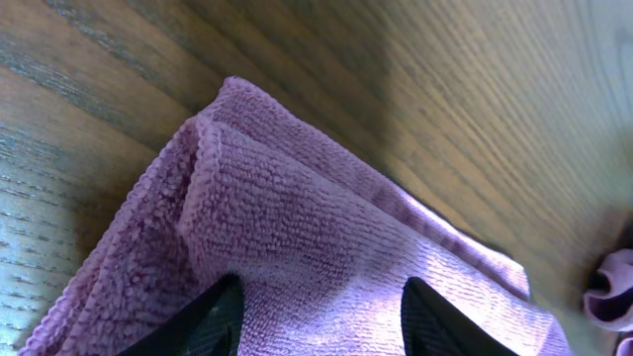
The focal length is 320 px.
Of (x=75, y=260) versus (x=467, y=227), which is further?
(x=467, y=227)

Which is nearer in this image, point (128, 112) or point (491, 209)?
point (128, 112)

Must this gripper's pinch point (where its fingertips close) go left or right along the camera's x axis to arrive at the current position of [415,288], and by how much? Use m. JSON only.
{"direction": "right", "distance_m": 0.026}

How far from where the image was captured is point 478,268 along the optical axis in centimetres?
19.1

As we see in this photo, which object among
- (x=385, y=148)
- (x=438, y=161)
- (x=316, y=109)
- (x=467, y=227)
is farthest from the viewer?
(x=467, y=227)

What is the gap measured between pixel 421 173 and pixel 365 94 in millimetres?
52

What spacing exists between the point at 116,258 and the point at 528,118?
0.232 metres

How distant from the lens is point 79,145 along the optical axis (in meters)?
0.080

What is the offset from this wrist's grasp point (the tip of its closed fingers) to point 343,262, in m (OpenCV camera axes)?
(0.010, -0.004, 0.020)

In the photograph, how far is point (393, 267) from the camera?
13.0cm

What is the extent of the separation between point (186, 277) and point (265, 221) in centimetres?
2.7

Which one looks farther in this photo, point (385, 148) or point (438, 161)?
point (438, 161)

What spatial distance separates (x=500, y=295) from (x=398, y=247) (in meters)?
0.099

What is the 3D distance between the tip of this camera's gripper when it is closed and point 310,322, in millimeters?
29

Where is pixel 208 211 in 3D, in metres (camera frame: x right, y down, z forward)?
(-0.030, 0.009, 0.086)

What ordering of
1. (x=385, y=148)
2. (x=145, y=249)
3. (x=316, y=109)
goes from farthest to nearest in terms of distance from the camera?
(x=385, y=148)
(x=316, y=109)
(x=145, y=249)

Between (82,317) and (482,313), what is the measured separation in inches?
7.12

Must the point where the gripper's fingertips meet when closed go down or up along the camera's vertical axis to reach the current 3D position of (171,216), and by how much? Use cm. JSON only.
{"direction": "up", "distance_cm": 2.4}

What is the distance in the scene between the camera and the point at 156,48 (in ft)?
0.282

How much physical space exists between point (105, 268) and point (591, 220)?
1.300 feet

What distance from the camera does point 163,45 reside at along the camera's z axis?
3.41 inches

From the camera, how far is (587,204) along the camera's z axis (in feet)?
0.976

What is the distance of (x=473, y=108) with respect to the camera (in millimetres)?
170

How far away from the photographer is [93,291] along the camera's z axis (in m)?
0.080

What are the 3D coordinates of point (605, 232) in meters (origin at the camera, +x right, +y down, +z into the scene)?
(0.310, 0.059, 0.344)

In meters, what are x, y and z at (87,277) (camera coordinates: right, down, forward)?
(-0.060, 0.025, 0.082)

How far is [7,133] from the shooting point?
0.239 feet
